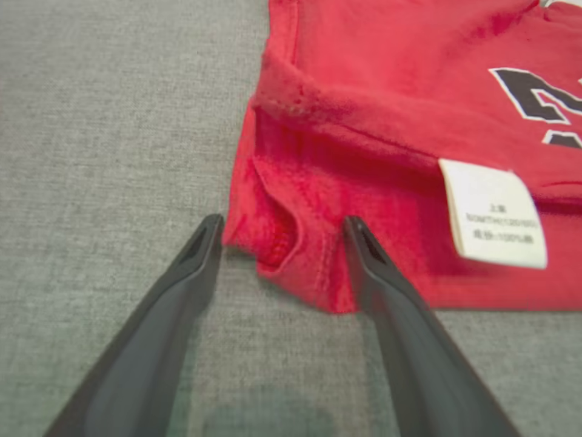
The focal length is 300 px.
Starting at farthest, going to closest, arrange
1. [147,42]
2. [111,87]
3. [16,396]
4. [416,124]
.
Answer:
[147,42], [111,87], [416,124], [16,396]

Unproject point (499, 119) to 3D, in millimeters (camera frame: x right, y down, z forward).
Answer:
(100, -47, 143)

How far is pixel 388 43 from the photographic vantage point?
0.16 metres

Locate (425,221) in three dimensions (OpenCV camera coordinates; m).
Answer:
(0.047, 0.001, 0.107)

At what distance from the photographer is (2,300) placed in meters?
0.08

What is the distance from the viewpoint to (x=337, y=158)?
0.353 feet

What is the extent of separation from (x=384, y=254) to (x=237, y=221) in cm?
4.6

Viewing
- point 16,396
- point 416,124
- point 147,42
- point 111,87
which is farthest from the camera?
point 147,42

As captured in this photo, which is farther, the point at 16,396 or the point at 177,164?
the point at 177,164

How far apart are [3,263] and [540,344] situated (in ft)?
0.55

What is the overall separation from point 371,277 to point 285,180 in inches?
1.80

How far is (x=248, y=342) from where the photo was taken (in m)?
0.08

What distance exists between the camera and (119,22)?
0.483 ft

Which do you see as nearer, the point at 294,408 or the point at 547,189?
the point at 294,408

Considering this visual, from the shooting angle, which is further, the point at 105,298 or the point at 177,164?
the point at 177,164

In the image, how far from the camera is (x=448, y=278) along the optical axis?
100 mm

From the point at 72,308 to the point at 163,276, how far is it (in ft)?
0.10

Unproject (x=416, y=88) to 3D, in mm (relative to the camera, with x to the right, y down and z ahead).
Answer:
(63, -65, 148)

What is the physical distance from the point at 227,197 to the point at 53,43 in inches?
4.97

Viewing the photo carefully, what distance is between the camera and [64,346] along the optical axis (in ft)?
0.24

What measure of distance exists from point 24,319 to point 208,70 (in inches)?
4.71

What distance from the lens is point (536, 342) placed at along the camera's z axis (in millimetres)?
97

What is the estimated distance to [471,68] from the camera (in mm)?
167
